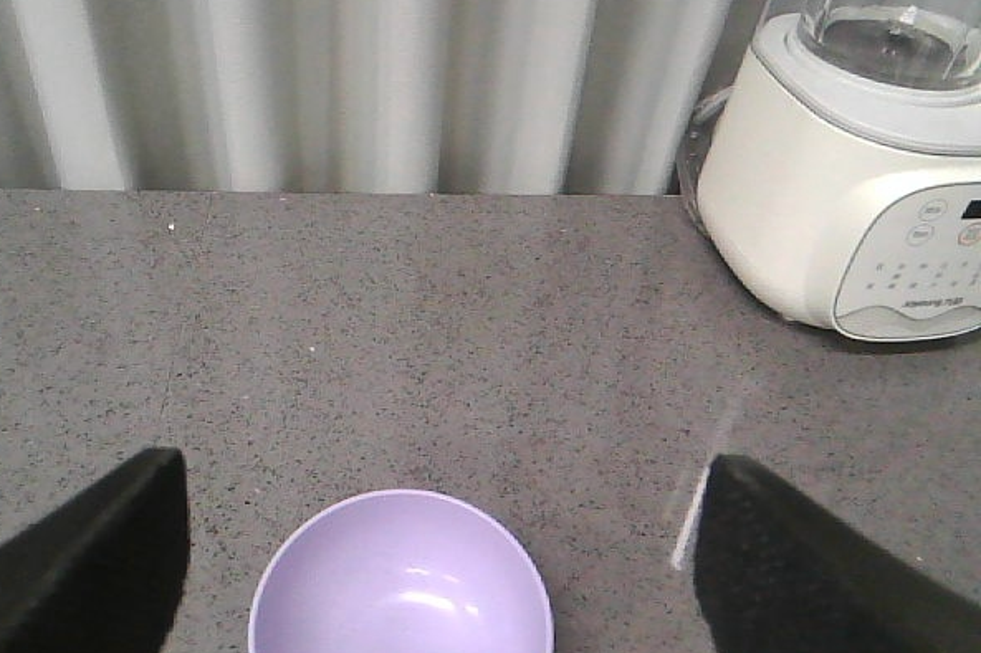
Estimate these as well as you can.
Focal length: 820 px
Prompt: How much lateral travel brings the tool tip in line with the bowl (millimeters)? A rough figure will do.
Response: Left by 21 mm.

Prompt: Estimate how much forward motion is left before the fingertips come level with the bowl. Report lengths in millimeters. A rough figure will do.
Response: 229 mm.

